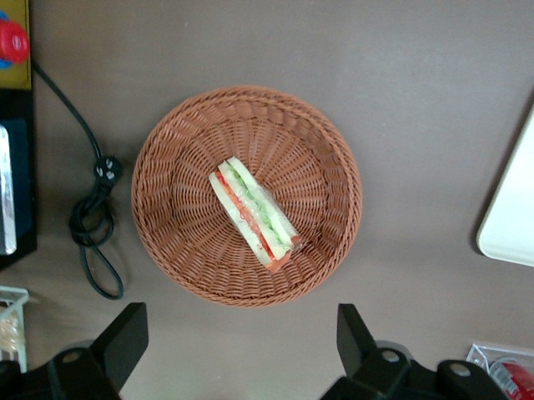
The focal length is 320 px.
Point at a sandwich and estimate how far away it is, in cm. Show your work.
Position in the image: (255, 212)
Edge pixels: (235, 226), (273, 199)
Apparent size = sqrt((273 - 235)**2 + (226 - 199)**2) = 47 px
True size ~ 5.5 cm
Distance from the camera = focal length * true size / apparent size = 320 * 5.5 / 47 = 37.4 cm
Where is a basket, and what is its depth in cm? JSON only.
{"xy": [183, 212], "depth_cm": 45.9}
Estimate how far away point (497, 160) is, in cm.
44.8
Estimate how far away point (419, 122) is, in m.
0.434
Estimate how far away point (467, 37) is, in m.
0.404
